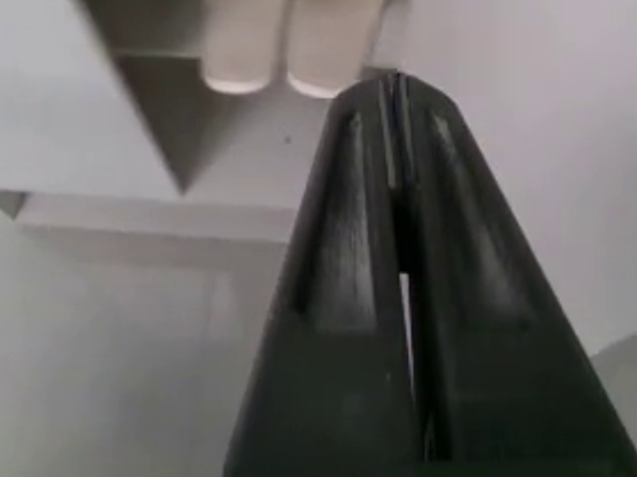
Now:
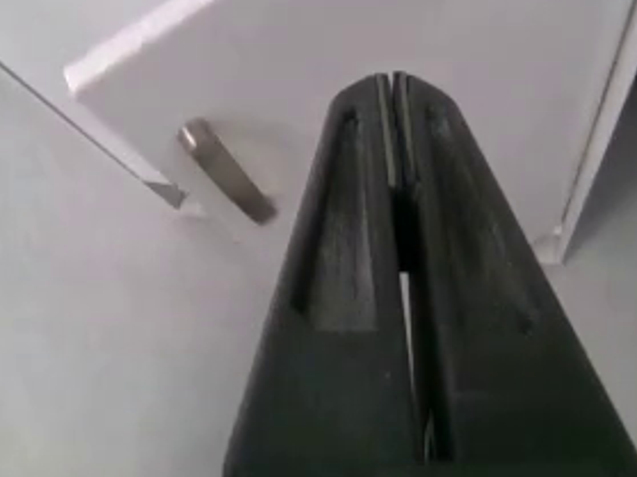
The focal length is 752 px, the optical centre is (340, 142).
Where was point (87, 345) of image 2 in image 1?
out of view
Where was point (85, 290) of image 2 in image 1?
out of view
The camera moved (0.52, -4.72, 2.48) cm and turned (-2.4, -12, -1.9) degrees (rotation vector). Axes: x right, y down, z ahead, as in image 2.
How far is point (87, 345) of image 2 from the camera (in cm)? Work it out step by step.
Match in image 1: out of view, so can't triangulate
Depth ≈ 113.0 cm
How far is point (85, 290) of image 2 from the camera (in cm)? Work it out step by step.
Match in image 1: out of view, so can't triangulate
Depth ≈ 115.9 cm
